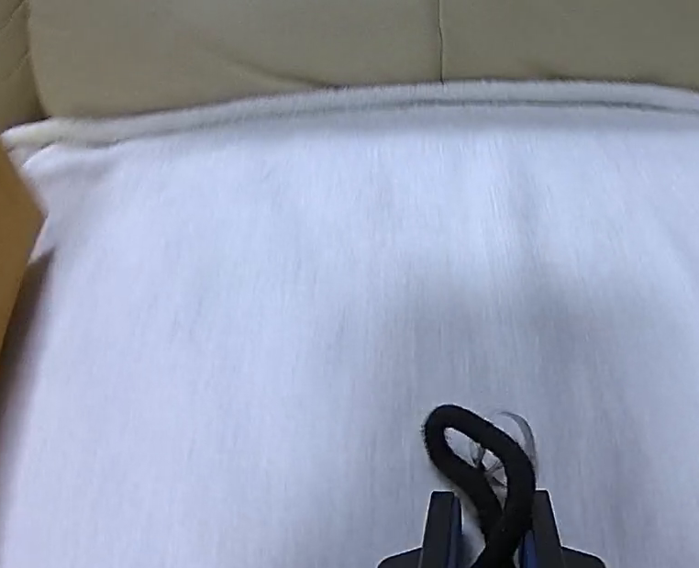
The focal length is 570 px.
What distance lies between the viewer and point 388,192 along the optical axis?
214mm

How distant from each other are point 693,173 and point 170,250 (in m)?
0.221

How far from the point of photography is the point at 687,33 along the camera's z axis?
0.245 metres

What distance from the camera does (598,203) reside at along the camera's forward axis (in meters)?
0.202

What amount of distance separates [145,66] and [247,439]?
0.719 feet

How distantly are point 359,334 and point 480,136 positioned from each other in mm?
120

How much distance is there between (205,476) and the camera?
14.2 cm

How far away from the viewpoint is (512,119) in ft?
0.817

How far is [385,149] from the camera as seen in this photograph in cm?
23.6

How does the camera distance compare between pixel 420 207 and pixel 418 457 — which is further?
pixel 420 207

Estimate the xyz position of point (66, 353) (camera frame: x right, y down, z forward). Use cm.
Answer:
(-9.9, 2.0, 17.7)

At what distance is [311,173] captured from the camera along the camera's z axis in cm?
22.8

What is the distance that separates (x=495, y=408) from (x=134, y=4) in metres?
0.273

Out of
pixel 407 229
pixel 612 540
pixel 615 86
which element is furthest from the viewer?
pixel 615 86

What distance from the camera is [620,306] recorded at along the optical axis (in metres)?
0.166

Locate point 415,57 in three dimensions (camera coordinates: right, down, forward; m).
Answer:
(0.027, -0.110, 0.258)

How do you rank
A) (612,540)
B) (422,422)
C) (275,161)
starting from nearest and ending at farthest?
(612,540)
(422,422)
(275,161)

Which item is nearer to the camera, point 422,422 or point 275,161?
point 422,422

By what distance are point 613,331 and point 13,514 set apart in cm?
19.4

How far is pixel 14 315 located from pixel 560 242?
0.208 m

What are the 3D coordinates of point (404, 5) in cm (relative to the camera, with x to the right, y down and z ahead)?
(1.9, -13.3, 24.6)

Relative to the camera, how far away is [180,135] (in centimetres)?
26.6

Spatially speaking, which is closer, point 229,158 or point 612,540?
point 612,540
